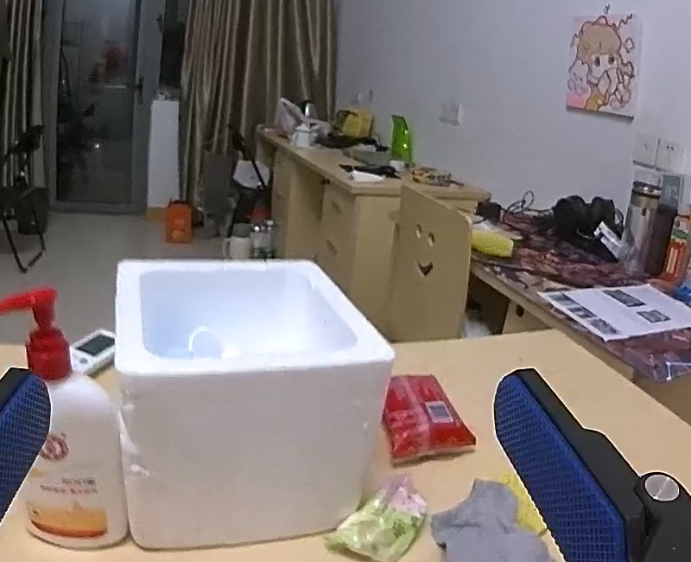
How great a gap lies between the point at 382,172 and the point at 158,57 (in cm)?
230.5

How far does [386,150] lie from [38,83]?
2.40m

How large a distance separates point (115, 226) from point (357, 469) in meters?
3.44

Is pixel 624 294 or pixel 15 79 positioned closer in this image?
pixel 624 294

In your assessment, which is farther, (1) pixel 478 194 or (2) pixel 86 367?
(1) pixel 478 194

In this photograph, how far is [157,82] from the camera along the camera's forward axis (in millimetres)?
3455

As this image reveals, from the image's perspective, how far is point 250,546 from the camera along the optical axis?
14.16 inches

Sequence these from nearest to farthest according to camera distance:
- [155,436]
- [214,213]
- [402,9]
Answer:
1. [155,436]
2. [402,9]
3. [214,213]

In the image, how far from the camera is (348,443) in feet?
1.15

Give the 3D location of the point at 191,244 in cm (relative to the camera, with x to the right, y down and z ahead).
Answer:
(-96.4, -22.2, 323.7)

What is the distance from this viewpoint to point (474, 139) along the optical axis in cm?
207.6

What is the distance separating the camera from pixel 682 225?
108.9 centimetres

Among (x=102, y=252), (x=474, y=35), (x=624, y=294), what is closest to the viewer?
(x=624, y=294)

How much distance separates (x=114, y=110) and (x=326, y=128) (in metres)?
1.65

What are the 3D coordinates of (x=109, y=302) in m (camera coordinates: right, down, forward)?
(-1.098, 0.118, 2.323)

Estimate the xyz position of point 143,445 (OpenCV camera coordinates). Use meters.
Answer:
(-0.118, 0.102, 0.294)

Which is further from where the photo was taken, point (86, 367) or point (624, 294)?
point (624, 294)

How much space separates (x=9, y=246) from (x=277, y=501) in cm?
308.1

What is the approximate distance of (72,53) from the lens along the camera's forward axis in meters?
3.17

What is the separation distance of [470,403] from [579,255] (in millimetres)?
810

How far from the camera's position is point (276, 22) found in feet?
11.16

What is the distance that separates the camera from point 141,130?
348.7 cm

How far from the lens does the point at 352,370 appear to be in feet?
1.07
